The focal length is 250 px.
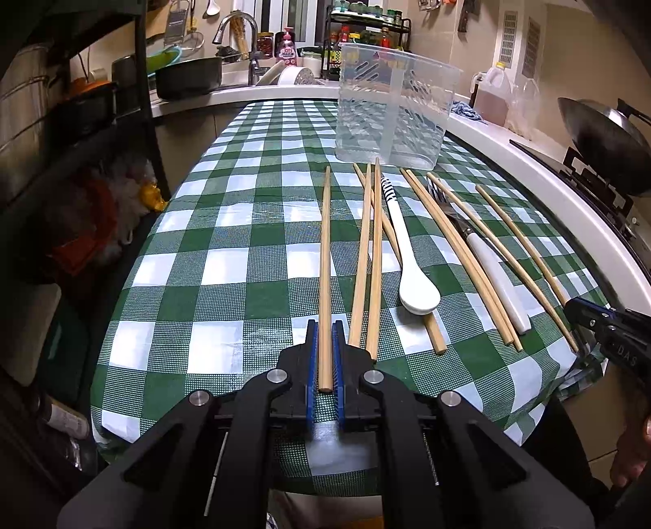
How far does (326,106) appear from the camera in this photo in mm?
591

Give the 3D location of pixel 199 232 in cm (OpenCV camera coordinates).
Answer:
(-10.3, -2.6, 18.3)

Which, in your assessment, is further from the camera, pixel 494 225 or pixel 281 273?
pixel 494 225

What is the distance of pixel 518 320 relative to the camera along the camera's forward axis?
13.2 centimetres

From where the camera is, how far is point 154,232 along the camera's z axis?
7.08 inches

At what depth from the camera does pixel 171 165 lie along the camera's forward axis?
699 mm

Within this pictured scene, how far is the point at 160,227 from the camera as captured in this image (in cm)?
18.5

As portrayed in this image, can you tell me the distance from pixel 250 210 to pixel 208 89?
2.113 ft

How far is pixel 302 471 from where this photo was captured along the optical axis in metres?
0.082

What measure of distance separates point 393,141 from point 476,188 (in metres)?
0.128

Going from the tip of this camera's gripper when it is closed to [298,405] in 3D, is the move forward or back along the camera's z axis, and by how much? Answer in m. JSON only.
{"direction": "back", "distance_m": 0.066}

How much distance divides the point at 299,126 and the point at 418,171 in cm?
24.4

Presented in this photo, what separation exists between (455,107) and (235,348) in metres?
0.760

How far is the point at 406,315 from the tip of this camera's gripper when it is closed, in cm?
4.9

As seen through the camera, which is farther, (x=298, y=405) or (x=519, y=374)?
(x=519, y=374)

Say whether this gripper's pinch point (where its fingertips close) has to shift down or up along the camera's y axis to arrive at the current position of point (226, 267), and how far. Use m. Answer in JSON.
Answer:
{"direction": "up", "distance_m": 0.033}

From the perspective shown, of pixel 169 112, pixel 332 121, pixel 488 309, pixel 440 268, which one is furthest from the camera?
pixel 169 112

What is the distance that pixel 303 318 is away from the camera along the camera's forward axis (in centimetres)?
13.7

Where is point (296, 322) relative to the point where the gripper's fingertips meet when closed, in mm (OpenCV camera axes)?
(-17, -3, 4)

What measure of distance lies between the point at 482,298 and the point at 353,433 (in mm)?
127

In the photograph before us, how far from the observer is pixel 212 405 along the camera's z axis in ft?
0.188

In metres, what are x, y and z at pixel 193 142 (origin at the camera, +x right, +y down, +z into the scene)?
(-0.433, -0.399, 0.663)

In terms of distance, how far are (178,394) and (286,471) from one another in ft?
0.212

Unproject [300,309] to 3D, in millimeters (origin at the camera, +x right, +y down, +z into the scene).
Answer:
(-15, 25, 142)

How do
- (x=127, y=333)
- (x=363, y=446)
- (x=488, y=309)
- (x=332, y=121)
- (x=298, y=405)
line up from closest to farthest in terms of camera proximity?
1. (x=298, y=405)
2. (x=363, y=446)
3. (x=127, y=333)
4. (x=488, y=309)
5. (x=332, y=121)

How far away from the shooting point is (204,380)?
0.105m
